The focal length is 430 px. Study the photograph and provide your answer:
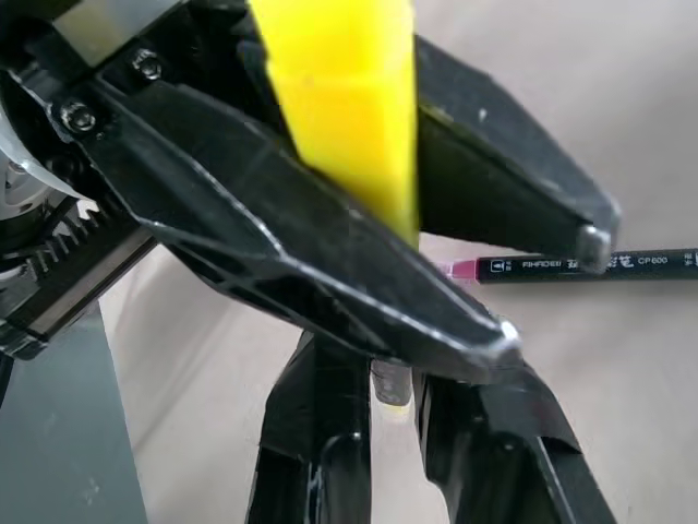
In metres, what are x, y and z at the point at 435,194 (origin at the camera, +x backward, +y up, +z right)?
(-0.064, 0.010, 0.014)

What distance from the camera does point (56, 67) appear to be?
0.070 metres

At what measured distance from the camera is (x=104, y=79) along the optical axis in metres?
0.072

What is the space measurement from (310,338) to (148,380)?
0.815 feet

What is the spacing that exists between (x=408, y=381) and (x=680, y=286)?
0.390 feet

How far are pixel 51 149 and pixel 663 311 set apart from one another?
0.598ft

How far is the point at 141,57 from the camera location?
0.075 metres

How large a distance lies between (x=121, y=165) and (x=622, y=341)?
0.525 feet

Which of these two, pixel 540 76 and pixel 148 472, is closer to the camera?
pixel 540 76

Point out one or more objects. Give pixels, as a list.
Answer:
- pink pen (568, 264)

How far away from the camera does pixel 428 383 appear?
0.239ft

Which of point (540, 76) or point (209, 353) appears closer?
point (540, 76)

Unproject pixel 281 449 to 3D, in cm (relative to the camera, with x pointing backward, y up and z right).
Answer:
(-5.9, -2.6, -0.8)

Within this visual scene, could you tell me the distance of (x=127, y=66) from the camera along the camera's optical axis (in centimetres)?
7.4

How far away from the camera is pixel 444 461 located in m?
0.068

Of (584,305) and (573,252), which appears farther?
(584,305)

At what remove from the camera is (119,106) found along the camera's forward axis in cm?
6.9

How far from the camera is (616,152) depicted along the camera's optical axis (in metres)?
0.169
